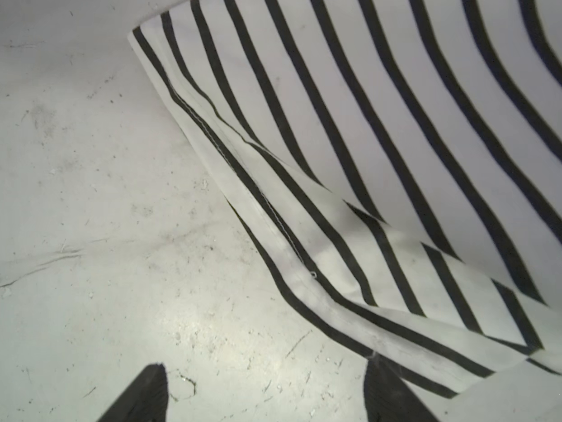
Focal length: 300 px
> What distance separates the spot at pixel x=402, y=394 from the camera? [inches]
~3.1 inches.
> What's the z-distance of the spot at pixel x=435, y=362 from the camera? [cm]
~16.9 centimetres.
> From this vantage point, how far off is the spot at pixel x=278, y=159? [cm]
~16.6 centimetres.
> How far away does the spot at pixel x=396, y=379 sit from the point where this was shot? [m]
~0.085 metres.
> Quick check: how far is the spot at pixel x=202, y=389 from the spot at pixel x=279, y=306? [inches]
~2.9 inches.
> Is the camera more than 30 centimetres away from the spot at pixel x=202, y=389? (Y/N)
N.
